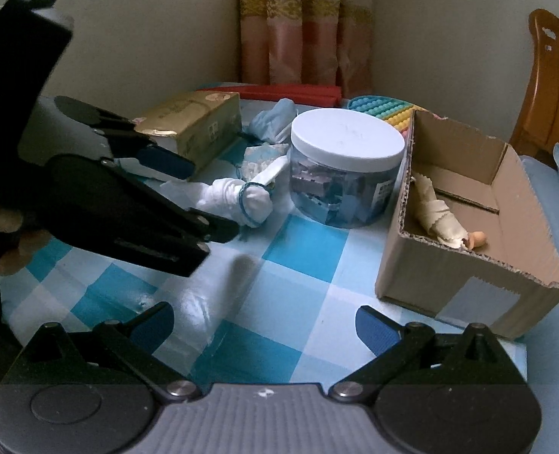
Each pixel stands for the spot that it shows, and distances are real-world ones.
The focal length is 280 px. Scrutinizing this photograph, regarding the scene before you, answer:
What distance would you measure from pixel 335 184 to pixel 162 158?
0.428ft

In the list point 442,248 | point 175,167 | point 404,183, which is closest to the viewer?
point 442,248

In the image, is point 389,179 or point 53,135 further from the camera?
point 389,179

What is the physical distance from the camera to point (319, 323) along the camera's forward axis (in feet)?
0.56

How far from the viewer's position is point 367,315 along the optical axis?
133 mm

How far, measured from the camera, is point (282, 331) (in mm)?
168

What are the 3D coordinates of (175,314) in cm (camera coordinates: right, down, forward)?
(-6.9, 5.7, 17.2)

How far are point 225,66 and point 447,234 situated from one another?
62.3cm

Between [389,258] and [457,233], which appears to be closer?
[389,258]

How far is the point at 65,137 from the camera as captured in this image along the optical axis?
0.346 ft

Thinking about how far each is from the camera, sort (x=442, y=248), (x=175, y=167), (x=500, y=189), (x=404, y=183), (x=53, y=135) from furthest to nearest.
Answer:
(x=500, y=189) > (x=175, y=167) > (x=404, y=183) > (x=442, y=248) > (x=53, y=135)

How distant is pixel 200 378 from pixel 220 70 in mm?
653

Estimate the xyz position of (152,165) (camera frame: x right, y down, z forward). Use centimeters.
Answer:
(-9.4, -4.6, 19.2)

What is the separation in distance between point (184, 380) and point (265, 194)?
0.16 m

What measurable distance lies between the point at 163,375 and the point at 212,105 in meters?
0.29

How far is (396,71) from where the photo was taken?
0.92m

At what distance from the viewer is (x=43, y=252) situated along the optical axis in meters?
0.20

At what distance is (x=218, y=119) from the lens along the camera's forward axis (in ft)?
0.96

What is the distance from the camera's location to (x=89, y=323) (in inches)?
6.29

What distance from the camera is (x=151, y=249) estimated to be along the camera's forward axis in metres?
0.12

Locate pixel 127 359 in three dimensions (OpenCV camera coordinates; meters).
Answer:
(-0.044, 0.038, 0.066)

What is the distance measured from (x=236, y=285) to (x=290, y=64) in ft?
1.72

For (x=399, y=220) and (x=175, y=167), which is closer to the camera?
(x=399, y=220)
